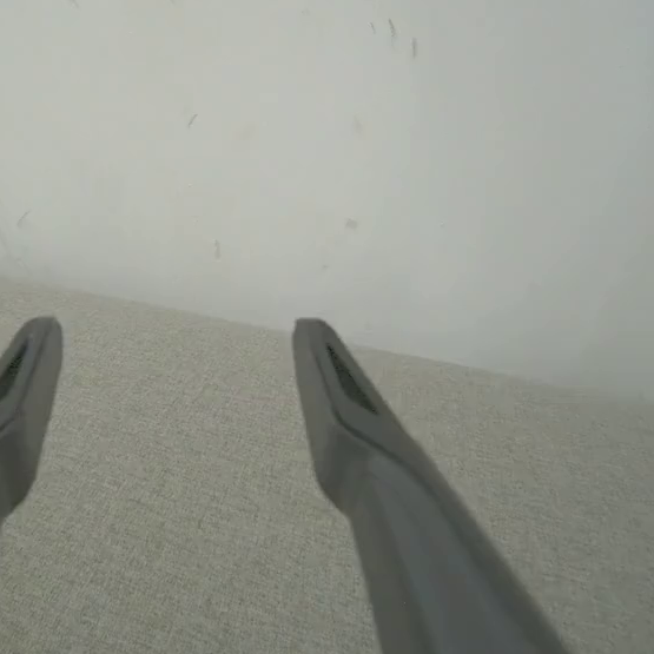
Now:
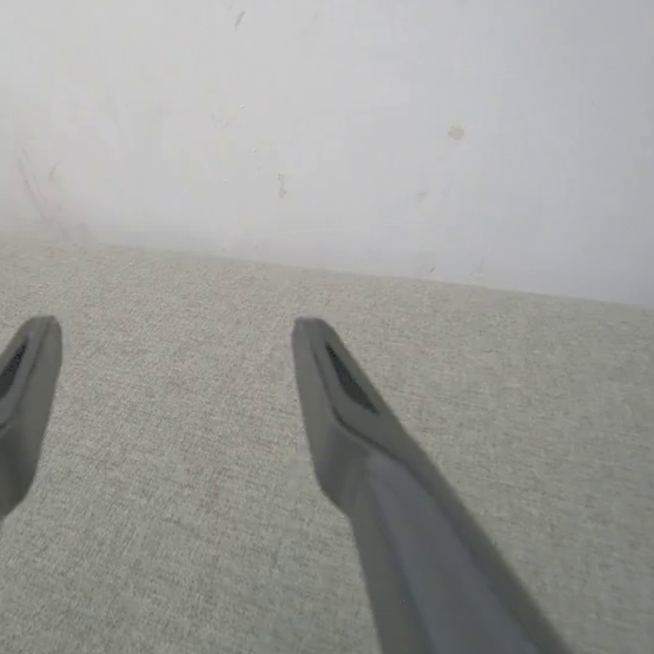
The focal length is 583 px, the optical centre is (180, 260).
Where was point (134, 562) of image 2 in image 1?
[110, 524]
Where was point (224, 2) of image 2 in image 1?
[180, 106]
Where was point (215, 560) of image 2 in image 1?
[161, 523]
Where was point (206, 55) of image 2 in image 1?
[163, 144]
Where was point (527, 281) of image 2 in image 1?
[401, 339]
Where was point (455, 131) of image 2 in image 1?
[351, 222]
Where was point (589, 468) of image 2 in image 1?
hidden
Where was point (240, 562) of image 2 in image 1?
[178, 524]
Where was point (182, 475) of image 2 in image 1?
[140, 471]
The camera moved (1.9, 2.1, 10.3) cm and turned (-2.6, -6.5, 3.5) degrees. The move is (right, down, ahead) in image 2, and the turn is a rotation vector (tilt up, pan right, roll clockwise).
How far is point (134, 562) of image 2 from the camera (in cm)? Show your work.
In image 1: (110, 524)
Lens distortion: small
Corrected for the turn = (110, 524) rotated by (2.6, 6.5, -3.5) degrees = (192, 493)
Parallax in y = 493 - 562 = -69 px
Pixels from centre = 493 - 260 = 233 px
Depth = (focal length * move down - pixels from centre * move ahead) / parallax = (583 * 2.1 - 233 * 10.3) / (-69) = (1224.3 - 2399.9) / (-69) = -1175.6 / (-69) = 17.0 cm
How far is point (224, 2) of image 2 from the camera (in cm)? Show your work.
In image 1: (180, 106)
Lens distortion: small
Corrected for the turn = (180, 106) rotated by (2.6, 6.5, -3.5) degrees = (236, 75)
Parallax in y = 75 - 2 = 73 px
Pixels from centre = 75 - 260 = -185 px
Depth = (focal length * move down - pixels from centre * move ahead) / parallax = (583 * 2.1 - (-185) * 10.3) / 73 = (1224.3 - (-1905.5)) / 73 = 3129.8 / 73 = 42.9 cm
